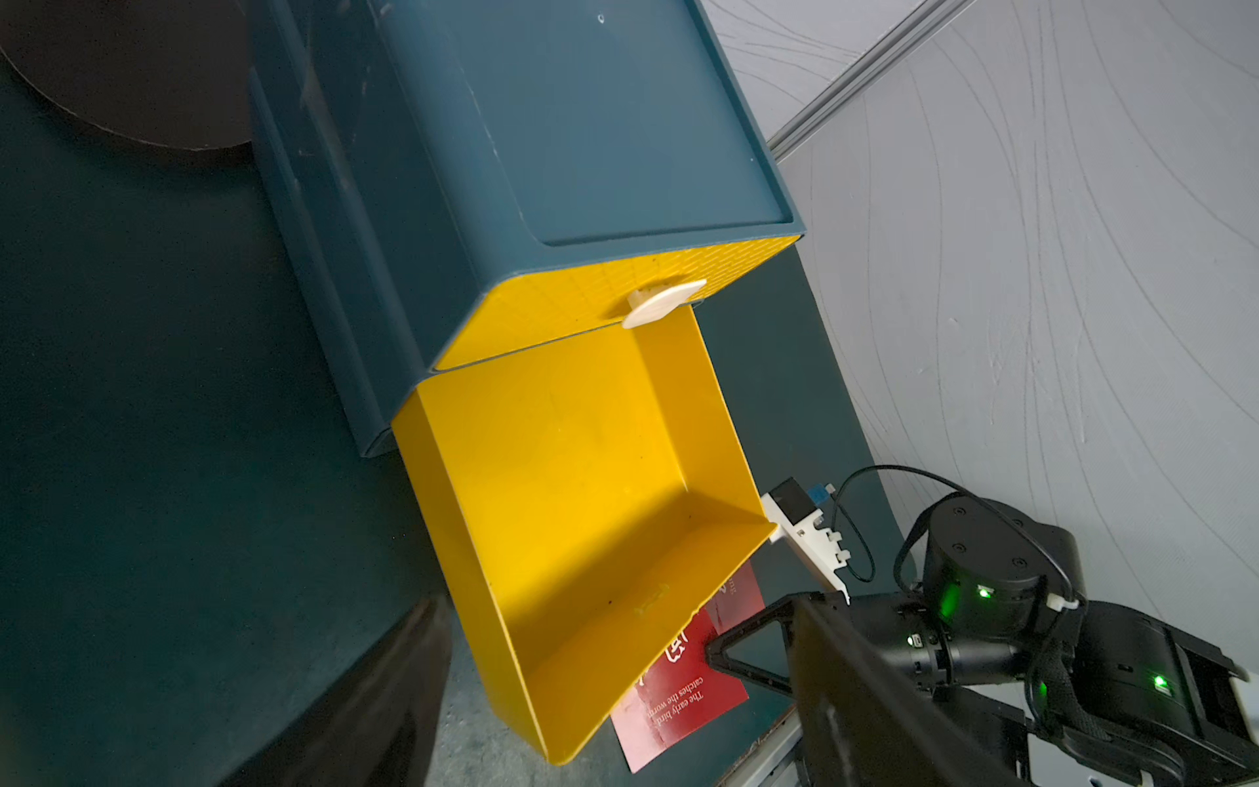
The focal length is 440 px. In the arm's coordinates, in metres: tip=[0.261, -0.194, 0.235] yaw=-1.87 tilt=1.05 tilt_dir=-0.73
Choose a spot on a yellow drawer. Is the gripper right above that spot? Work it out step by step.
Yellow drawer: pixel (574, 460)
Where the gripper would land: (397, 613)
Error right in the picture ≈ 0.072 m
Error up in the picture ≈ 0.081 m
Picture right, in the arm's axes = (cos(yaw), sin(yaw)) = (cos(-1.87), sin(-1.87)) = (-0.295, -0.956)
Picture up, in the arm's axes = (-sin(yaw), cos(yaw)) = (0.956, -0.295)
Move = error right · picture right + error up · picture up = 0.072 · (-0.295, -0.956) + 0.081 · (0.956, -0.295) = (0.056, -0.093) m
Goal = tip + move = (0.261, -0.194) + (0.056, -0.093) = (0.317, -0.287) m
Length of the move = √(0.056² + (-0.093)²) = 0.109 m
Lined up (within 0.02 m)? 0.109 ≥ 0.02, so no
